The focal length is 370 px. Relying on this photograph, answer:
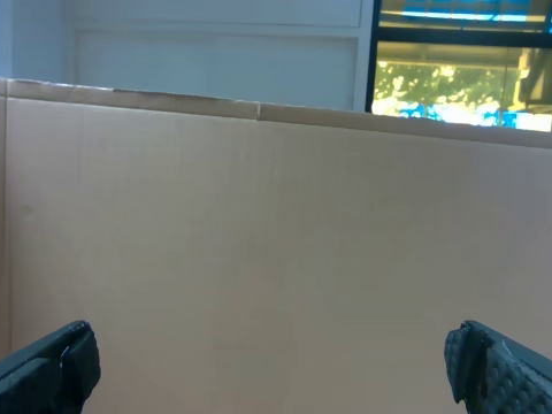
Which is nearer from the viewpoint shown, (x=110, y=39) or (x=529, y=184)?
(x=529, y=184)

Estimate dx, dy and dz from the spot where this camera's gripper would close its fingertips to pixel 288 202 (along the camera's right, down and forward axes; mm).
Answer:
(23, -42, 611)

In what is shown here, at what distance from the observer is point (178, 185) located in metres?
0.708

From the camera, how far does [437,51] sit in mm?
2962

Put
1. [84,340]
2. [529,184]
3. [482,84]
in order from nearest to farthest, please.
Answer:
[84,340] → [529,184] → [482,84]

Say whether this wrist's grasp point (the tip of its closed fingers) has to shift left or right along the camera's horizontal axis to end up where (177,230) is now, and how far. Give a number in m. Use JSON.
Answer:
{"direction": "left", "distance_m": 0.188}

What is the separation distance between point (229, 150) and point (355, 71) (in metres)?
2.619

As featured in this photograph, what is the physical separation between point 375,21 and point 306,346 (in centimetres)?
291.8

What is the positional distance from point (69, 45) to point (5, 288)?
310.8 cm

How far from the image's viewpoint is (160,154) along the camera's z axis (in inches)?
27.64

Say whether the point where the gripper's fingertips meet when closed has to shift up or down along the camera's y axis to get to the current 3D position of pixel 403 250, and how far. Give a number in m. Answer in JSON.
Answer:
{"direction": "down", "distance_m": 0.048}

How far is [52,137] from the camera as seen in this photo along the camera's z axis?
0.700 m

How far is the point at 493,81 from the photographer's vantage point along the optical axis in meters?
2.964

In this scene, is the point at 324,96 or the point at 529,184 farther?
the point at 324,96

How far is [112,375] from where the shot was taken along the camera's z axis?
749 millimetres

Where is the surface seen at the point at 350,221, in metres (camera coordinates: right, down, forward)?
(0.140, 0.027, 0.705)

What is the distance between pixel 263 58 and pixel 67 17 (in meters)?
1.697

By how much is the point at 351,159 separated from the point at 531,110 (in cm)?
305.1

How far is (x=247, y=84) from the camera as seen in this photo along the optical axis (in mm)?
3056

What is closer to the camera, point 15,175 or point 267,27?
point 15,175

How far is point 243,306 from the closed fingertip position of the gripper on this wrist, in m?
0.657

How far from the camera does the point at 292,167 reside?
69.9 centimetres

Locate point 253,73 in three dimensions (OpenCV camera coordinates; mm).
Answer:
(-184, -1094, 3046)

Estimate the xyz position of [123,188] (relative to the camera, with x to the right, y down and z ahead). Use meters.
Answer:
(-0.290, -0.036, 0.709)

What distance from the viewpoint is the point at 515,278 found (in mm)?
704

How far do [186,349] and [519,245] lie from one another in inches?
26.48

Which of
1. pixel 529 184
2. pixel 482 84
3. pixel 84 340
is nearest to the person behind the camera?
pixel 84 340
